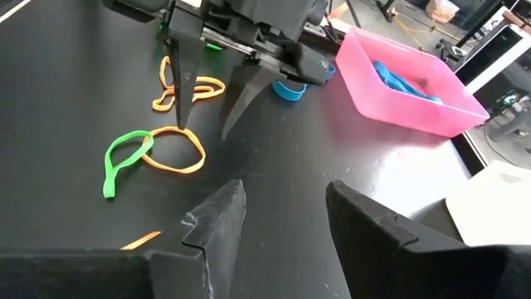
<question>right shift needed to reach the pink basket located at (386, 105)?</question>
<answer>Yes</answer>
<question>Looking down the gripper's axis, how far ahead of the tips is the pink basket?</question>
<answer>32.4 cm</answer>
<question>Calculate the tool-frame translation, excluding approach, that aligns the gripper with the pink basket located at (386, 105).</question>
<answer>18.1 cm to the right, 3.0 cm down</answer>
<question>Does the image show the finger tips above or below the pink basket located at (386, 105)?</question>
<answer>Below</answer>
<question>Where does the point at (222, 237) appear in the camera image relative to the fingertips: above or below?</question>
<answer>Below</answer>
